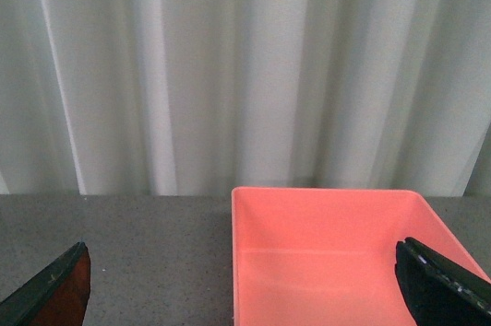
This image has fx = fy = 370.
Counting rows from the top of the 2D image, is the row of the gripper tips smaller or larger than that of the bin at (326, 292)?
smaller

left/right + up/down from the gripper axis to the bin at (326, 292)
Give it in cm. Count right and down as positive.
[14.6, 30.3]

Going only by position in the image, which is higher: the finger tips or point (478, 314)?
the finger tips

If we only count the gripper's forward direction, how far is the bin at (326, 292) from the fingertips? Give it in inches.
9.8

